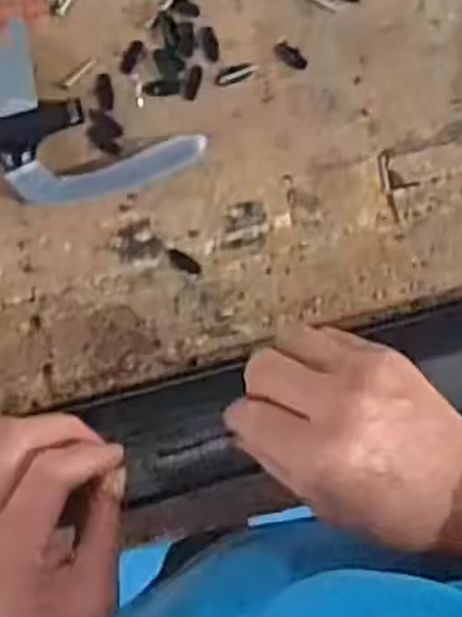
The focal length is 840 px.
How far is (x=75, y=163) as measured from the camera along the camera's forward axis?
50.8 centimetres

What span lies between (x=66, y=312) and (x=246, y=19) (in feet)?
0.700

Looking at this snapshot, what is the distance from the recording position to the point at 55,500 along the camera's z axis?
0.393 meters

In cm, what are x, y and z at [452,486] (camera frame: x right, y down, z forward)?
(9.9, 7.8, 38.8)

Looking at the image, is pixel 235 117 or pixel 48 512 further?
pixel 235 117

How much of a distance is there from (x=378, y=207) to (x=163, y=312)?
0.150 metres

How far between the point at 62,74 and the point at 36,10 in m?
0.042

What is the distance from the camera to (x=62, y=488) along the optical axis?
15.60 inches

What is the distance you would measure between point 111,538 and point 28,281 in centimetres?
17.2

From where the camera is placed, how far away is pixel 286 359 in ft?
1.325

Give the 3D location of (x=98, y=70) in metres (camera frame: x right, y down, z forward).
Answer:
(-0.082, -0.147, 0.505)

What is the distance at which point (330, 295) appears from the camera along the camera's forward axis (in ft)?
1.729

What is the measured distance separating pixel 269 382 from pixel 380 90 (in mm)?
221

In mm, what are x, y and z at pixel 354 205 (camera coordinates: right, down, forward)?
(78, -65, 526)

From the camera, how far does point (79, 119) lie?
0.490 m

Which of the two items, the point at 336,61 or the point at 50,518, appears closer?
the point at 50,518

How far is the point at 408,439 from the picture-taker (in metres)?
0.383

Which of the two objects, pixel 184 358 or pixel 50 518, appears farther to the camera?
pixel 184 358

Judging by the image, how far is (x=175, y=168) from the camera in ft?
1.657

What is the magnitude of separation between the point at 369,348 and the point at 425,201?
6.25 inches

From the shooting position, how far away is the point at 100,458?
42.2cm
